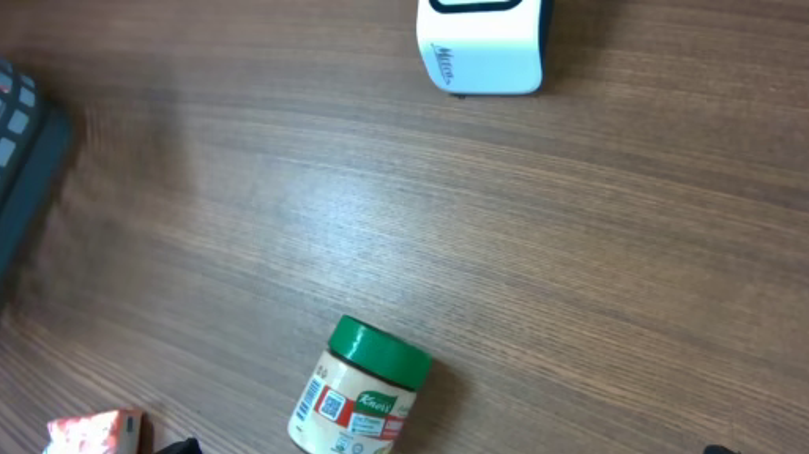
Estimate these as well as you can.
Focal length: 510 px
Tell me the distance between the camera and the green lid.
30.3cm
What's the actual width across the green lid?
2.5cm
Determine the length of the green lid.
6.2cm
